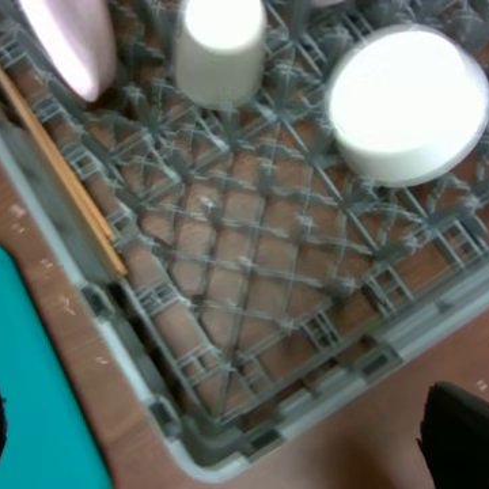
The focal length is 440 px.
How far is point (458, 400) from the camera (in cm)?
8.3
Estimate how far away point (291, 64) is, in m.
0.418
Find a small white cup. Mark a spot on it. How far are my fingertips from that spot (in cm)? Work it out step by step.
Where the fingertips would meet: pixel (211, 404), depth ≈ 9.5 cm
Small white cup: pixel (408, 109), depth ≈ 31.2 cm
Forward = object depth - fingertip depth = 31.2 - 9.5 = 21.7 cm
Right of the fingertips ≈ 14.0 cm
Down from the fingertips ≈ -13.0 cm
Total distance = √(forward² + right² + down²) = √(21.7² + 14.0² + (-13.0)²) = 28.9 cm
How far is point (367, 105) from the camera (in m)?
0.325
